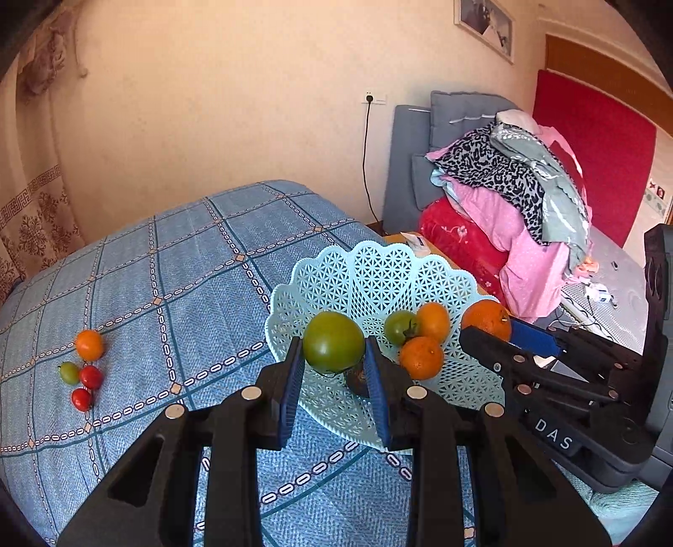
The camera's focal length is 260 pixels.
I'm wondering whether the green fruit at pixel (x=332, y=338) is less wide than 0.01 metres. No.
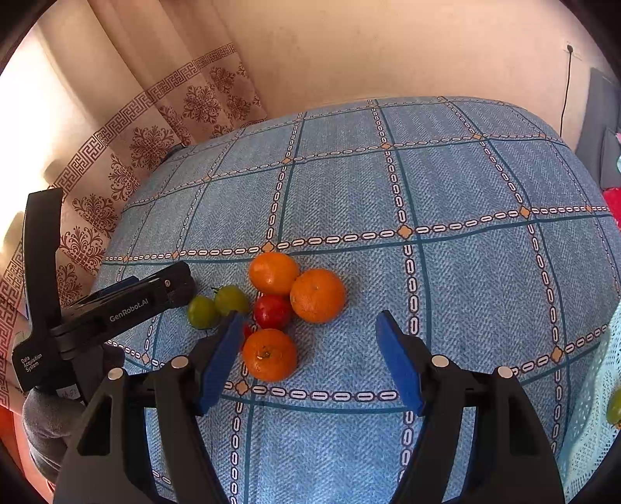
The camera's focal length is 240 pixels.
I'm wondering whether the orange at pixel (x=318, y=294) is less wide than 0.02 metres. No.
